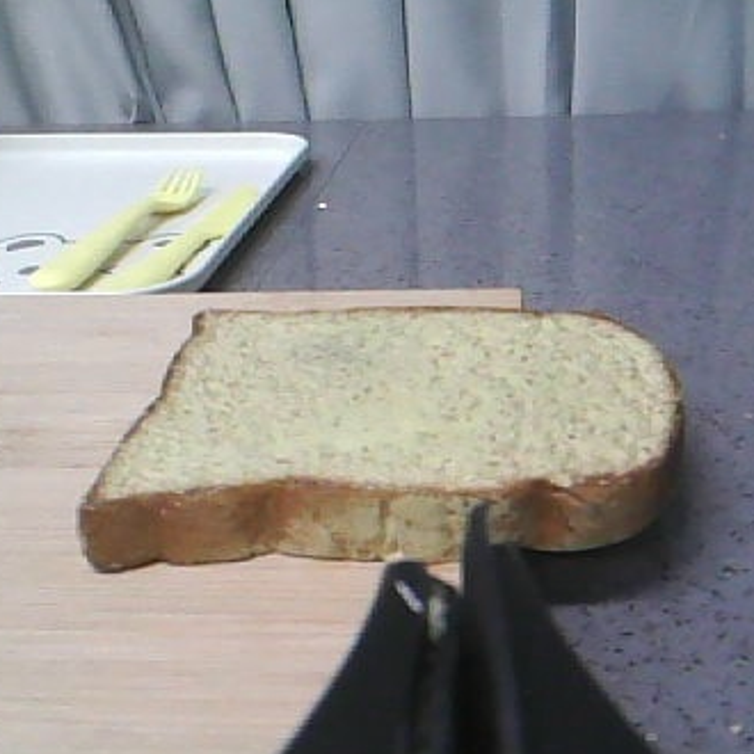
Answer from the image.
Test item: indicate whether the top bread slice at pixel <327, 435> is located left or right of the gripper.
Left.
How far ahead of your fingertips is the top bread slice at pixel <327, 435>, counting only the way the gripper faces? Use mm.
158mm.
